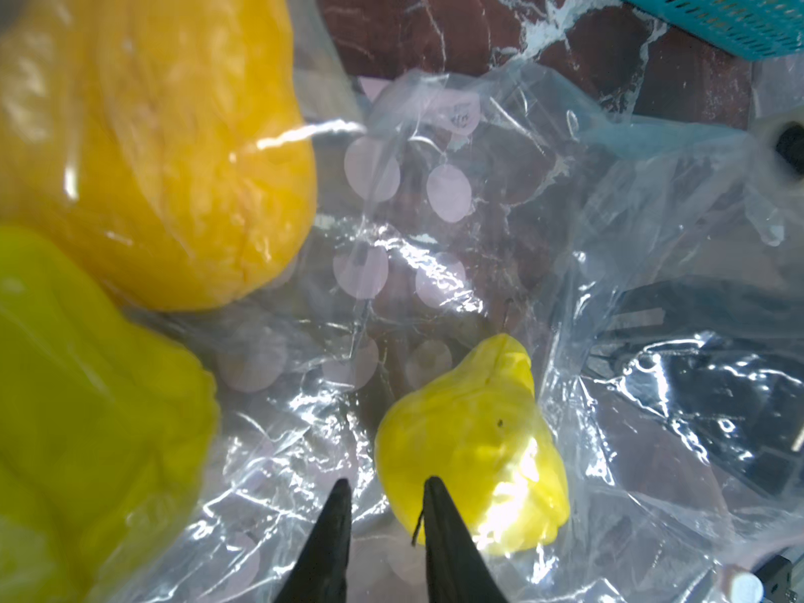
**how far ahead along the gripper direction is the pear seen at (467, 430)
Give it in cm. Reply in plain English.**
The fingertips would draw even with the pear seen at (467, 430) after a forward move of 2.7 cm.

**State whether the pear seen at (467, 430) appears left or right of the gripper. Reply in plain English.**
Relative to my fingers, the pear seen at (467, 430) is on my right.

